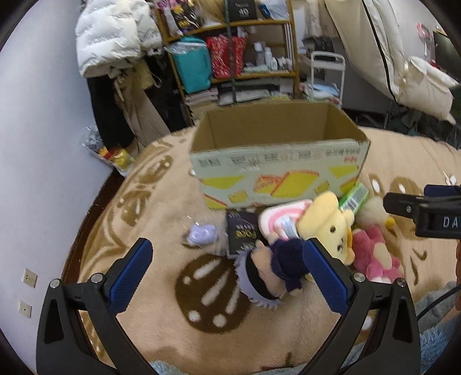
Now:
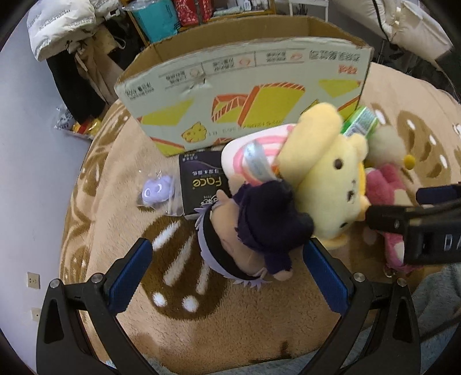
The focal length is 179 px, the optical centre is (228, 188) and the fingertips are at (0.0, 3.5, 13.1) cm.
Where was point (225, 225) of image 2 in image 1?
[263, 262]
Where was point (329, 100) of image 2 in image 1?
[334, 180]
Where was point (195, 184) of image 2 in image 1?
[237, 234]
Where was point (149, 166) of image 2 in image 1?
[194, 214]
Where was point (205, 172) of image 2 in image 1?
[245, 227]
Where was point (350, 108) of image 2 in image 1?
[350, 185]
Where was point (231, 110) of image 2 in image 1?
[268, 185]
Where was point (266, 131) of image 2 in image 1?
[291, 204]
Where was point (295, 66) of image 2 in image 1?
[315, 160]
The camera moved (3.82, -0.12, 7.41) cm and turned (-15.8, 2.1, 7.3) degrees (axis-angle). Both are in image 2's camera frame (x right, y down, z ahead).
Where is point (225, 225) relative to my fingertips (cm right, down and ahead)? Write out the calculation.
Match in image 1: (263, 262)
Lens distortion: too large to triangulate
Depth ≈ 11.4 cm
Right of the camera = (x - centre x) × depth / focal length = (225 - 228) × 11.4 / 179 = -0.2 cm
Down from the camera = (y - centre y) × depth / focal length = (225 - 188) × 11.4 / 179 = 2.4 cm
Offset = (right, down, depth) - fingertips = (-0.2, 2.4, 11.4) - (0.0, 3.5, 13.1) = (-0.2, -1.1, -1.7) cm
Is that point where the fingertips would close? maybe
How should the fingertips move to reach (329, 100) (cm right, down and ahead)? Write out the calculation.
Match in image 1: (334, 180)
Lens distortion: too large to triangulate
Depth ≈ 14.8 cm
Right of the camera ≈ 10.6 cm
Down from the camera ≈ -9.1 cm
Offset = (right, down, depth) - fingertips = (10.6, -9.1, 14.8) - (0.0, 3.5, 13.1) = (10.6, -12.6, 1.7) cm
Is that point where the fingertips would close? no
